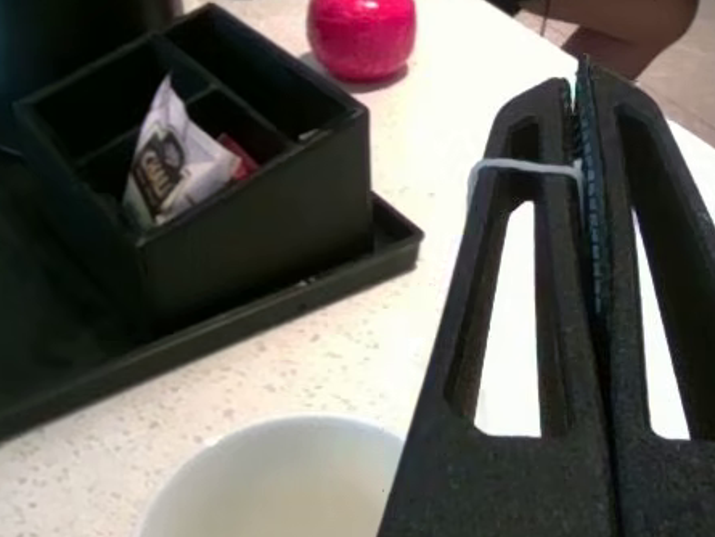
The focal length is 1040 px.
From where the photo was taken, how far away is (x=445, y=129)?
661mm

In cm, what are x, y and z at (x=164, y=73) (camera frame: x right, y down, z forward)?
(-10.6, -11.1, 59.4)

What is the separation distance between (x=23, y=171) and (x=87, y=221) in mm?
149

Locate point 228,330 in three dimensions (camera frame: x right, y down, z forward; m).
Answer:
(-0.057, 0.027, 0.500)

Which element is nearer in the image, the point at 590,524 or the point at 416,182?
the point at 590,524

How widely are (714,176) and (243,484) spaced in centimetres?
39.4

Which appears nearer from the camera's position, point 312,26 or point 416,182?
point 416,182

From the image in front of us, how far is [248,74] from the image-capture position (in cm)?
57.3

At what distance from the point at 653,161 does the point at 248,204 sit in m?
0.380

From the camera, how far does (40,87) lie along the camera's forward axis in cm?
62.1

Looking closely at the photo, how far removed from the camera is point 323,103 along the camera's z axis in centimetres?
51.4

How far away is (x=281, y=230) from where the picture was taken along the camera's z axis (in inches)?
19.73

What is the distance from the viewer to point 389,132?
0.660 meters

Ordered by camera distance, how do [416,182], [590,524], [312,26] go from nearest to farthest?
[590,524]
[416,182]
[312,26]

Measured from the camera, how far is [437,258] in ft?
1.809

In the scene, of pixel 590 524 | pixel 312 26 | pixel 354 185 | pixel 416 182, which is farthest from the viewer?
pixel 312 26

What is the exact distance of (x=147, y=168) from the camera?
1.678ft

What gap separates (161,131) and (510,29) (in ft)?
1.179

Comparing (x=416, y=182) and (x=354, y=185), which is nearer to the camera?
(x=354, y=185)

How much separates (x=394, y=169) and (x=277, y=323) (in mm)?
150

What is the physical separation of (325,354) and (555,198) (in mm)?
397

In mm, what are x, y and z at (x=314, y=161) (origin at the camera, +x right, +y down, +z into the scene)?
(-19, -51, 488)

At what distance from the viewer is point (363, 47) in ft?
2.283
